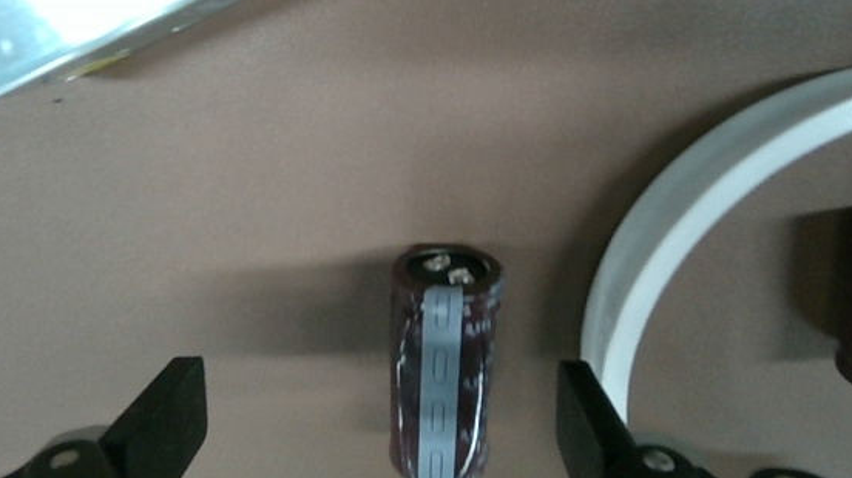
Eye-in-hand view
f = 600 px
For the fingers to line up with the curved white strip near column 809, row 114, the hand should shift 10.0 centimetres right.
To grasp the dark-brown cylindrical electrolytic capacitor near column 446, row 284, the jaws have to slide right.
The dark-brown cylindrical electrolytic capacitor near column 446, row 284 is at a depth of 15.1 centimetres.
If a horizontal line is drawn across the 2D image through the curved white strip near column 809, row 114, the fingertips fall below it.
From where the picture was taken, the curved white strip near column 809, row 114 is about 13.7 centimetres away.
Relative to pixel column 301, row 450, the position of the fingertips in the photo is higher.
